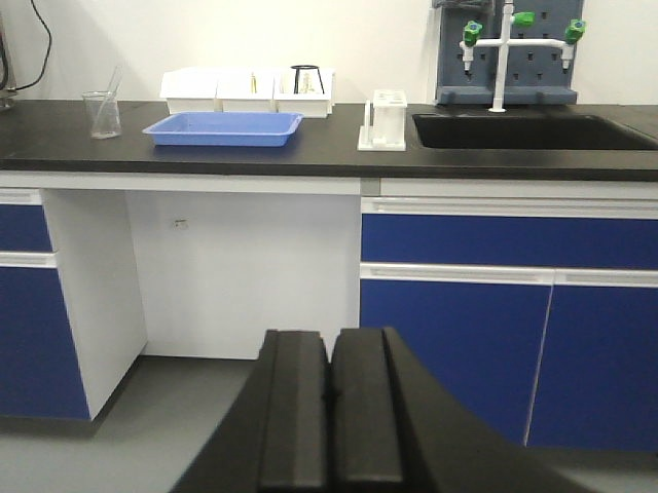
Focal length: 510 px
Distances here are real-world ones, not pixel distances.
range pixel column 260, row 59 to pixel column 610, row 337 - 1.239m
foreground pick, pixel column 343, row 417 vs pixel column 610, row 337 - Pixel column 343, row 417
pixel column 260, row 59 compared to pixel column 535, row 44, nearer - Pixel column 535, row 44
pixel column 297, row 191 depth from viewpoint - 1.001m
